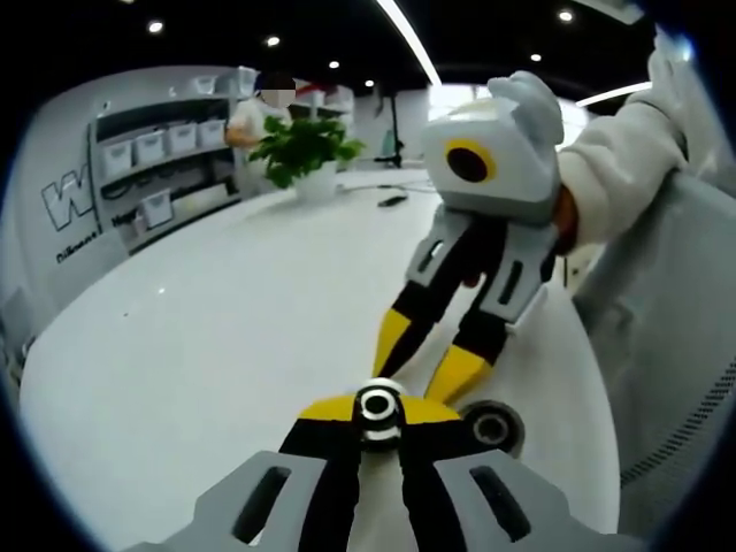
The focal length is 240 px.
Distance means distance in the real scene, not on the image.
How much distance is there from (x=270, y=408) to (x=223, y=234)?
0.56 m

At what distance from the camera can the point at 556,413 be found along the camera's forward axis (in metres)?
0.11

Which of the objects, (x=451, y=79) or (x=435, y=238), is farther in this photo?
(x=451, y=79)

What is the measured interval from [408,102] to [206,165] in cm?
401.9

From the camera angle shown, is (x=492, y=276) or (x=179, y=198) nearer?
(x=492, y=276)

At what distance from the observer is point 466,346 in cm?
11.8

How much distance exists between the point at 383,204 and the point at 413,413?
55.1 centimetres

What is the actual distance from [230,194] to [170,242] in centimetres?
191.8

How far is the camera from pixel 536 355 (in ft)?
0.52

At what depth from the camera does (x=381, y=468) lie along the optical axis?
103 millimetres

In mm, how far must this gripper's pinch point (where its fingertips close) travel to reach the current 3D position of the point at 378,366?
31

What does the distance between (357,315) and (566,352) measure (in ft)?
0.63

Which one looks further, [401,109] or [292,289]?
[401,109]

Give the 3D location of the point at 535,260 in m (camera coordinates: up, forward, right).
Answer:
(0.012, 0.110, 0.085)

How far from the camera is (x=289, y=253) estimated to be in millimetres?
370

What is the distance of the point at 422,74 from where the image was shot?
3484mm

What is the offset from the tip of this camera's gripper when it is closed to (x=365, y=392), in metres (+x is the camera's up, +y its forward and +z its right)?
(0.001, 0.003, -0.009)

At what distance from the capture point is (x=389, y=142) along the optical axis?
1.82 metres

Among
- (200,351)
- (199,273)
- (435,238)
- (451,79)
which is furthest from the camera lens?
(451,79)

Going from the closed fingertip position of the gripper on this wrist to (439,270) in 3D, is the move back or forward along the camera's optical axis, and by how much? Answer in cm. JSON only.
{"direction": "forward", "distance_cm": 3.5}

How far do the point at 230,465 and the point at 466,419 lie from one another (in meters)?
0.14

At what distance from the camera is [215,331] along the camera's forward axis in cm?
20.9

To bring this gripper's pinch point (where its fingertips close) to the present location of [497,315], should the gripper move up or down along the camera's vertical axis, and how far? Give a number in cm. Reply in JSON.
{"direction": "up", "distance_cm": 4.2}

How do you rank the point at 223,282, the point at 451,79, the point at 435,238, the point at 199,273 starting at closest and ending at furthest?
1. the point at 435,238
2. the point at 223,282
3. the point at 199,273
4. the point at 451,79

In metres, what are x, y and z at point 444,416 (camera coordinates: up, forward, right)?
(-0.053, 0.083, 0.027)

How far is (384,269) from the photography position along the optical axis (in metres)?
0.30

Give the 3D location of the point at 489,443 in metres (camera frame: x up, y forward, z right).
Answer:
(-0.079, 0.092, 0.056)
